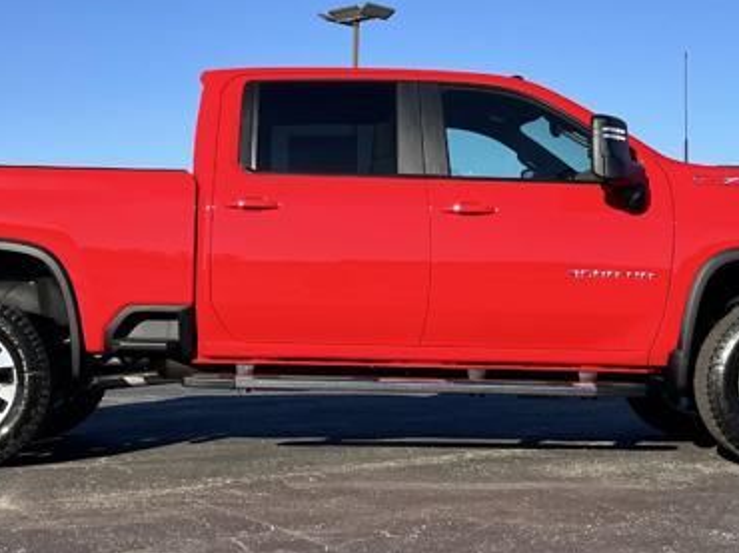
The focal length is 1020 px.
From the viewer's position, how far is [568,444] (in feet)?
20.5

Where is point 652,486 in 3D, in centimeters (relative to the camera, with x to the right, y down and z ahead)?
(138, 102, 506)

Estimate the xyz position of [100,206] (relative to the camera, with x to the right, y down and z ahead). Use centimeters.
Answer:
(-140, -37, 527)

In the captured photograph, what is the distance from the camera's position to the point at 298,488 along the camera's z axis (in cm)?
491

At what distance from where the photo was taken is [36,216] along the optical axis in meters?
5.28

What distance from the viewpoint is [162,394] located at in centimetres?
948

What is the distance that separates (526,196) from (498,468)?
4.74 ft

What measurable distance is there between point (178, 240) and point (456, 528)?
2.13m

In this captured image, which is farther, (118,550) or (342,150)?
(342,150)

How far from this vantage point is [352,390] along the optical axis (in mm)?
5260

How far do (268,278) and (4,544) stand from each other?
6.44 ft

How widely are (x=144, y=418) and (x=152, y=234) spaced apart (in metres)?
2.64

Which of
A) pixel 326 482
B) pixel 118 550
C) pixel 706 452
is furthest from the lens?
pixel 706 452

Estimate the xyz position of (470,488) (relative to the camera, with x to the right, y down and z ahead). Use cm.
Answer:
(48, 101, 491)

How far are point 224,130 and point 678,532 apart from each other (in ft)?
10.0

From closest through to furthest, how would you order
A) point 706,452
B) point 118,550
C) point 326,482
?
point 118,550
point 326,482
point 706,452

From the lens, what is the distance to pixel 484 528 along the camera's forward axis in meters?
4.15

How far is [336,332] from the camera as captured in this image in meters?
5.42

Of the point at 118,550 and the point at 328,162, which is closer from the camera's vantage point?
the point at 118,550

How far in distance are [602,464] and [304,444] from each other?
175 centimetres

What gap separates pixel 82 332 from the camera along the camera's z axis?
535cm

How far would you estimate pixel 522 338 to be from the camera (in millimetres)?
5435
